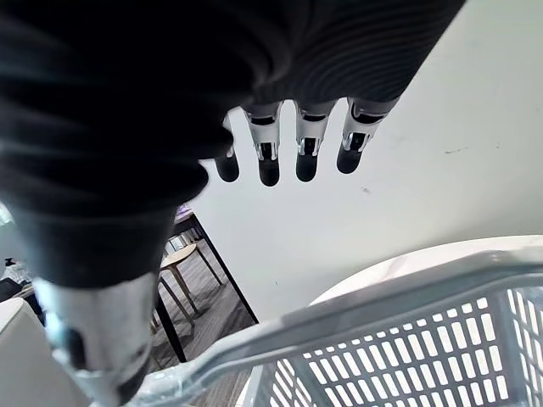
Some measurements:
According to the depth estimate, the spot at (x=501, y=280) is 14.7 centimetres from the camera.
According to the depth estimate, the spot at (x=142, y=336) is 7.2 centimetres from the camera.
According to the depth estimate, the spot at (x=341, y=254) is 54.6 centimetres from the camera.
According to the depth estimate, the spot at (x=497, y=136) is 42.1 centimetres from the camera.
